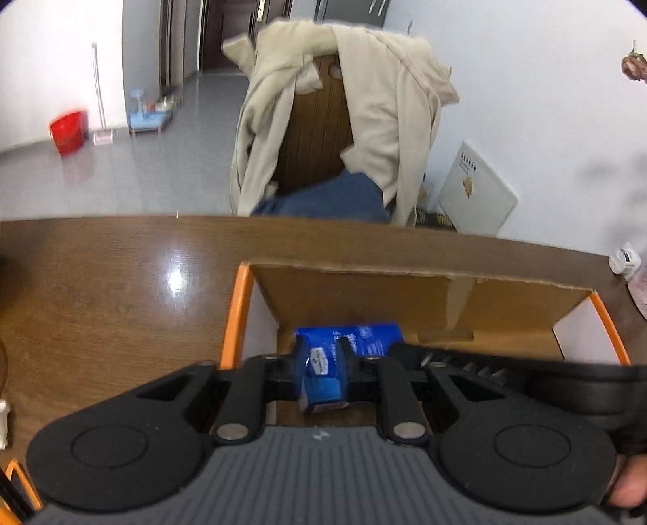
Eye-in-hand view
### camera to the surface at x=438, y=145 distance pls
It's roughly 51.7 in from the lens.

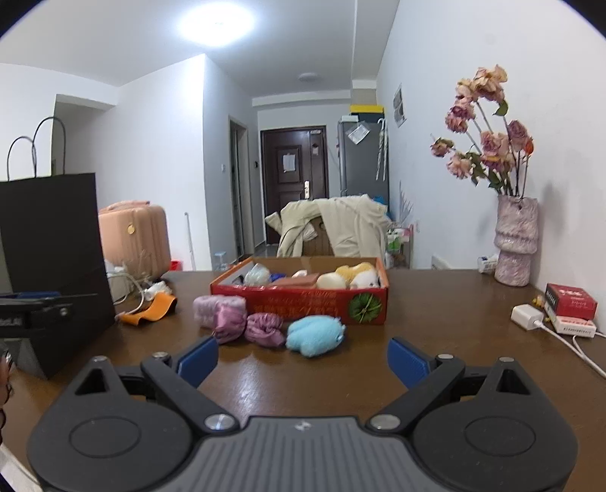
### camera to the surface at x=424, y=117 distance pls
It's roughly 58.5 in from the lens.

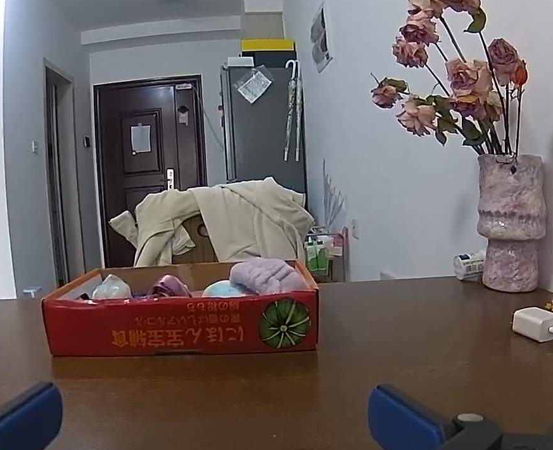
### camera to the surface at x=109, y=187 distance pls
It's roughly 190.5 in from the lens.

